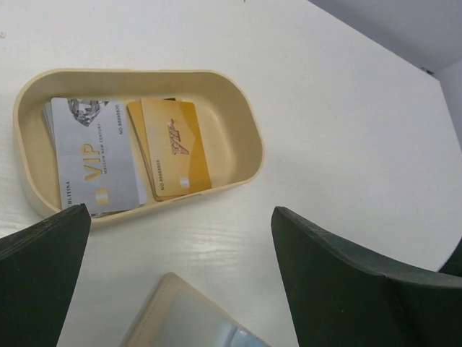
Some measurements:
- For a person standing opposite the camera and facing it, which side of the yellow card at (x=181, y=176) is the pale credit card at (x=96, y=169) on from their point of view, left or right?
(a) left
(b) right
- b
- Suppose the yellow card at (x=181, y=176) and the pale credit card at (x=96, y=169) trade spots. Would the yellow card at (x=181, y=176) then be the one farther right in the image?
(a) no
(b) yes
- a
